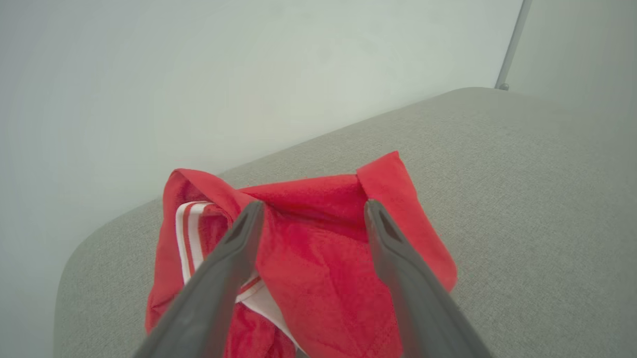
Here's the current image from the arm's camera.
1. Given pixel [543, 38] and pixel [180, 48], return the one closer to the camera.
Pixel [180, 48] is nearer.
2. How far from pixel [180, 48] is pixel [449, 213], in centimeters? Roughly is fine.
I get 39cm.
3. Q: distance between pixel [330, 87] and pixel [543, 38], in centimeters? Roughly is fine.
Roughly 73cm.
4. How far apart are pixel [407, 77] and pixel [269, 55] in real space, point to point, in centimeters? Roughly is fine.
Estimated: 34cm.
5. Tell me the distance between the camera and pixel [98, 83]. In centimeters, please. Roughly is fine.
About 31cm from the camera.
6. I want to know how far pixel [407, 77] is from the camera. In centimeters, please. Roughly is fine.
59cm or so.
7. Please identify which of pixel [330, 87] and pixel [449, 213] is nearest the camera.
Pixel [449, 213] is closer.
8. i need the depth for pixel [269, 55]
In centimeters, please. Roughly is fine.
I'd estimate 41cm.
